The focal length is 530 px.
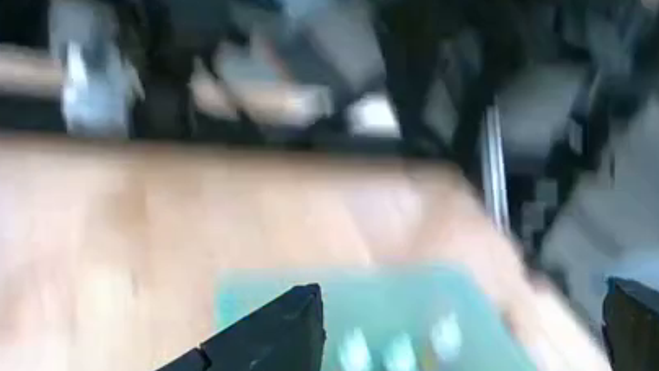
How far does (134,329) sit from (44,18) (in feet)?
2.173

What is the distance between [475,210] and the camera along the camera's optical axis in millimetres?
625

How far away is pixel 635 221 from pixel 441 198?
246.5cm

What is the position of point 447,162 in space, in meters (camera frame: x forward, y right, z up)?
(0.696, 0.160, 0.031)

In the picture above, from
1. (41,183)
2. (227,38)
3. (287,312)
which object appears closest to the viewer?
(287,312)

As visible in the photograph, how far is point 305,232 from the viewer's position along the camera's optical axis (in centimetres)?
50.4

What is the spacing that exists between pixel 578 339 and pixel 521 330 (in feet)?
0.202

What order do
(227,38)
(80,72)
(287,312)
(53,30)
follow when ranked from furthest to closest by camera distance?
1. (53,30)
2. (80,72)
3. (227,38)
4. (287,312)

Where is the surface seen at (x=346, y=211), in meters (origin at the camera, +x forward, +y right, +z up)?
(0.551, 0.020, -0.027)

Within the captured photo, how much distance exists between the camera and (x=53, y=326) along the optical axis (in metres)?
0.359

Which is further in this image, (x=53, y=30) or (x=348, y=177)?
(x=53, y=30)

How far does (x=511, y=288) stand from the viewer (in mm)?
507

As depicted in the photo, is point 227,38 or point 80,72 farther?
point 80,72

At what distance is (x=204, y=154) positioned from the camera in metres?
0.575

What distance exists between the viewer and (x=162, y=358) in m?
0.355

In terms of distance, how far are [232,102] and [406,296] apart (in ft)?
1.111

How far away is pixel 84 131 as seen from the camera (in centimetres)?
53.2

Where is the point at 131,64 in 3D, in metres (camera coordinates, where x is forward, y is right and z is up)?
(0.514, -0.176, 0.109)

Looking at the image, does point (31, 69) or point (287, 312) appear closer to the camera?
point (287, 312)

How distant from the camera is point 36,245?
41.5cm

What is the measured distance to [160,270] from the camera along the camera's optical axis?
0.421 metres

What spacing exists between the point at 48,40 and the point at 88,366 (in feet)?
2.255

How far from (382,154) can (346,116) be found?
0.067m
